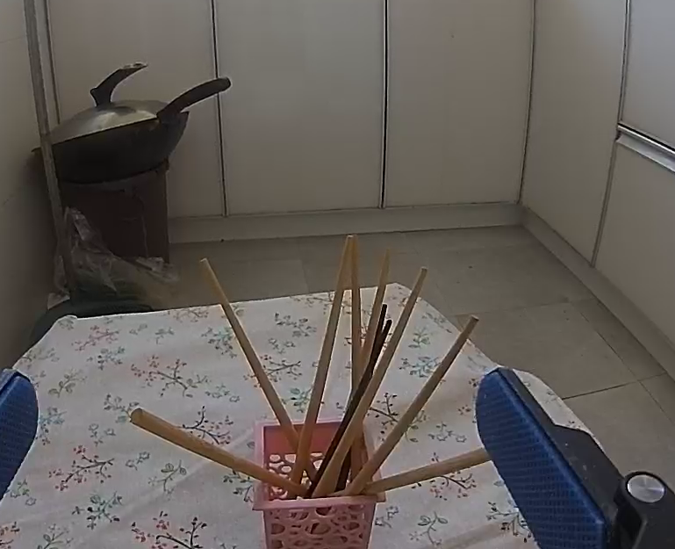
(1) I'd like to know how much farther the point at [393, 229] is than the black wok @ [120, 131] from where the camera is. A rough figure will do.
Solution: About 0.55 m
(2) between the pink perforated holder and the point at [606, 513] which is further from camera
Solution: The pink perforated holder
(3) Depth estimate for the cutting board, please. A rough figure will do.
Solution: I don't see any cutting board in this image.
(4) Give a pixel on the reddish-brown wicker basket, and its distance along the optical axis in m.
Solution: No reddish-brown wicker basket in view, so I can't say.
